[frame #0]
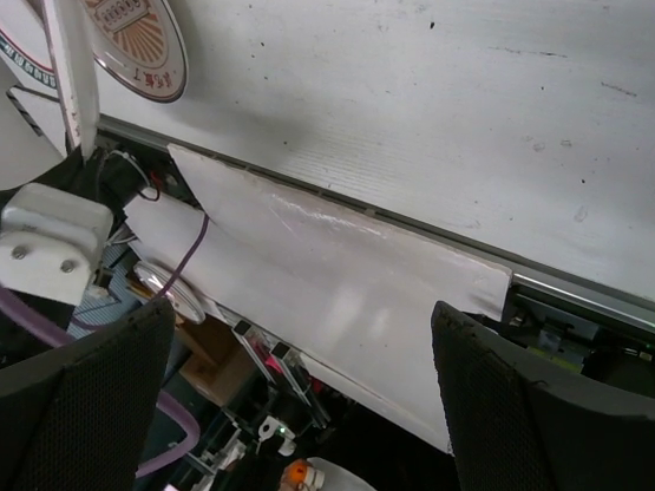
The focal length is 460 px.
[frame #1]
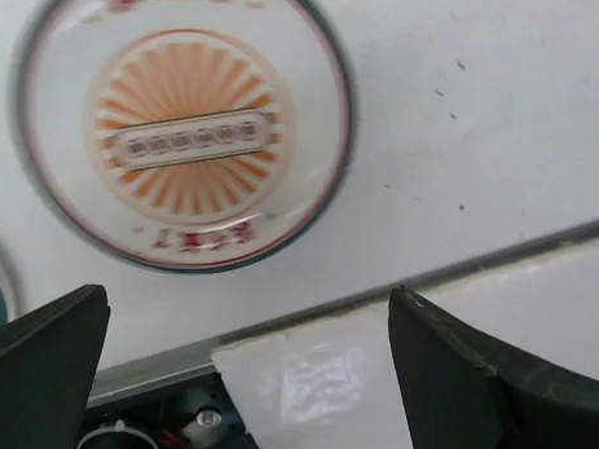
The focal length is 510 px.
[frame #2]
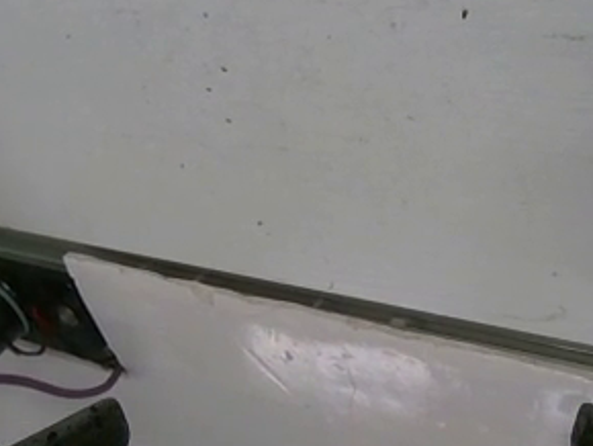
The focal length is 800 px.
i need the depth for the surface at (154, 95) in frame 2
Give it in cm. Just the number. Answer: 45.4
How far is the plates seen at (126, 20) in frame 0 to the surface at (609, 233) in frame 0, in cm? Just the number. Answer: 41.5
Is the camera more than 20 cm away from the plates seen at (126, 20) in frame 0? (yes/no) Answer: Yes.
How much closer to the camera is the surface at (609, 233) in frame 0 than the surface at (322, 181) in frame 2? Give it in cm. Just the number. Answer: 13.8
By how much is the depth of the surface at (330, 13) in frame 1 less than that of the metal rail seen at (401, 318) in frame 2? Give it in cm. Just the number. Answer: 18.1
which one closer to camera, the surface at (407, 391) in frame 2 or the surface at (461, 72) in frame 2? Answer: surface at (461, 72) in frame 2
